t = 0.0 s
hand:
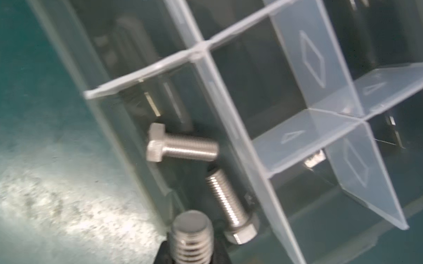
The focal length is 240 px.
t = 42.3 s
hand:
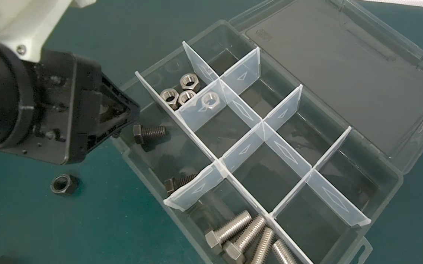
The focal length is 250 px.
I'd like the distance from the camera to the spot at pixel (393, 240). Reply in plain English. Estimated at 24.0 cm.
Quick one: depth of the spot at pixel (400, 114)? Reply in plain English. 29.8 cm or so.
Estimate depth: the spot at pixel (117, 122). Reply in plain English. It's about 26.5 cm away.
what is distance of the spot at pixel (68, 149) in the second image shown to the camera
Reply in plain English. I'd say 19.8 cm.
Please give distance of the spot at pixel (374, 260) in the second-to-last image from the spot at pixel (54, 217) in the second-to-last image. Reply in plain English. approx 27.7 cm
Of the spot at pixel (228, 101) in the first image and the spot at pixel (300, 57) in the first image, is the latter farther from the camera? yes
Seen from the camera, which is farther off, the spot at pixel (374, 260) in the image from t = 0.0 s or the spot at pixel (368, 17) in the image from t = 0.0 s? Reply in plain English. The spot at pixel (374, 260) in the image from t = 0.0 s is further.
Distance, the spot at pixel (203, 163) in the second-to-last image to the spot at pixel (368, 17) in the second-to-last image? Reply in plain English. 16.0 cm
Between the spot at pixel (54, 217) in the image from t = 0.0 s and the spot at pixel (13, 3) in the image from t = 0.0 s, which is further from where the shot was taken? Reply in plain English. It would be the spot at pixel (54, 217) in the image from t = 0.0 s.
